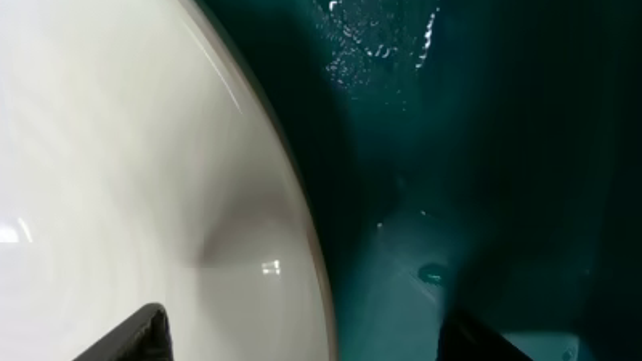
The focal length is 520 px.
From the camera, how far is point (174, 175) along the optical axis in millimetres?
105

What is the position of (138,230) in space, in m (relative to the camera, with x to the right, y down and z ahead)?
(-0.040, 0.011, 0.113)

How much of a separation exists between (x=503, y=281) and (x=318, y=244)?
35 millimetres

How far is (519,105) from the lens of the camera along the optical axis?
0.085 m

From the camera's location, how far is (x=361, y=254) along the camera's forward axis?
103 mm

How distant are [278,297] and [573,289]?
5.6 cm

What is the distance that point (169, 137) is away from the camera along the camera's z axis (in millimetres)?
102

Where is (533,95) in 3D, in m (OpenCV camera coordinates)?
(0.034, -0.014, 0.084)

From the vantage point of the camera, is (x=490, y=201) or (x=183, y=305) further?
(x=183, y=305)

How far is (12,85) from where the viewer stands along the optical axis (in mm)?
107

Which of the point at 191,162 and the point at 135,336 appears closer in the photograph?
the point at 135,336

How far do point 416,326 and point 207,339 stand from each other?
0.152ft

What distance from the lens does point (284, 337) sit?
114 mm

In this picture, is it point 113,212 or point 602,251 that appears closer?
point 602,251

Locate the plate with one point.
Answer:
(36, 98)

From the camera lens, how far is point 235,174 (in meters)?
0.101

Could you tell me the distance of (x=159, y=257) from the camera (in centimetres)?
11.3

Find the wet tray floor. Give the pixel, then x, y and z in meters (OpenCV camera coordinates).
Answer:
(516, 68), at (0.031, -0.018, 0.083)
